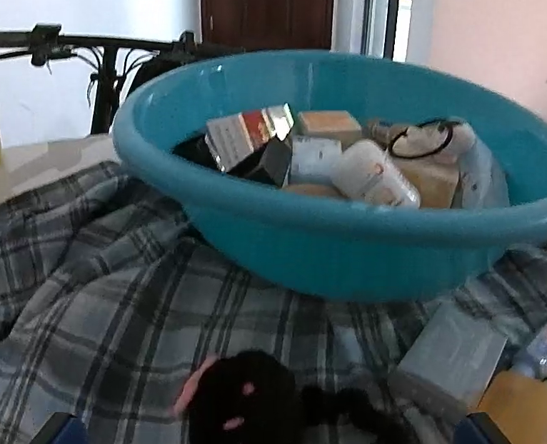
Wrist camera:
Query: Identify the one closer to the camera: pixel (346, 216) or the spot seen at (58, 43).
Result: pixel (346, 216)
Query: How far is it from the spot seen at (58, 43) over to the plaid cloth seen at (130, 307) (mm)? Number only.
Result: 616
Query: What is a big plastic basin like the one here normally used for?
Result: Washing or holding things
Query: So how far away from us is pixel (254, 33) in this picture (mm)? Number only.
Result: 3867
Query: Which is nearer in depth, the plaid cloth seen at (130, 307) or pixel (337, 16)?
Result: plaid cloth seen at (130, 307)
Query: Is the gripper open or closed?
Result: It looks open
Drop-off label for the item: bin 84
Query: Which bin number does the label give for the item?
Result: Bin 84
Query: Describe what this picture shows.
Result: A large teal basin holding small boxes and other items sits on a dark plaid cloth, with a fuzzy black and pink object and a few more items in front of it.
